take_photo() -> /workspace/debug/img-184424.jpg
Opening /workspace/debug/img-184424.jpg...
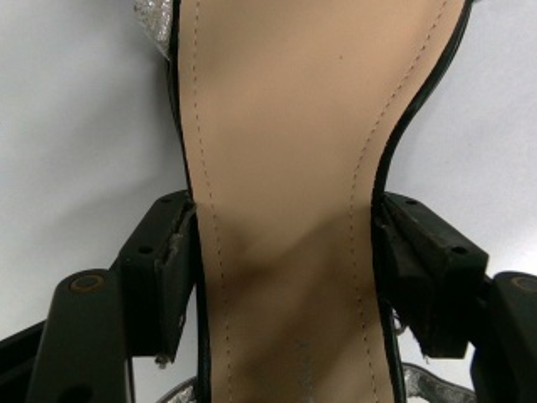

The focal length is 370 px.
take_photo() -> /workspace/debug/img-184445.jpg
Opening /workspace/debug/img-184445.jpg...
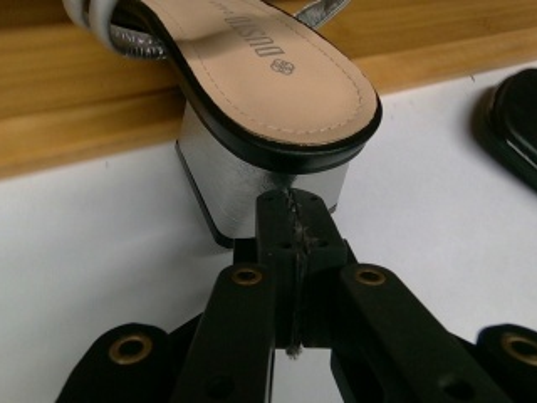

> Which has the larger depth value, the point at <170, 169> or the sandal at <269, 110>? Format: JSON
{"value": "point at <170, 169>"}
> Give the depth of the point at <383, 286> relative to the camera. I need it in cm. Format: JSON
{"value_cm": 7.0}
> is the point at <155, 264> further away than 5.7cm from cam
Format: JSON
{"value": true}
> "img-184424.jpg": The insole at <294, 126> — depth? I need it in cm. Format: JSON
{"value_cm": 8.7}
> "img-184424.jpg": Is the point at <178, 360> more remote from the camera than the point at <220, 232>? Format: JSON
{"value": true}
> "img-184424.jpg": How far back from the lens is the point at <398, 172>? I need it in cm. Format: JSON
{"value_cm": 12.5}
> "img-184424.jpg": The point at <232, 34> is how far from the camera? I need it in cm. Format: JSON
{"value_cm": 8.4}
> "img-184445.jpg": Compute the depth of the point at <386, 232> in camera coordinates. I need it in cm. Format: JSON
{"value_cm": 15.7}
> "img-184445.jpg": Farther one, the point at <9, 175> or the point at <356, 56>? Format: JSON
{"value": "point at <356, 56>"}
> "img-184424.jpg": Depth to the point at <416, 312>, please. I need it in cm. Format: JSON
{"value_cm": 7.7}
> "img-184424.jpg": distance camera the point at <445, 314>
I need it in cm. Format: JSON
{"value_cm": 7.2}
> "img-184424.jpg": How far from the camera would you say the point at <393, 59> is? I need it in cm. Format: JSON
{"value_cm": 8.5}
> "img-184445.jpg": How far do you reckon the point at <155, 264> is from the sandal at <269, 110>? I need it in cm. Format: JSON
{"value_cm": 7.2}
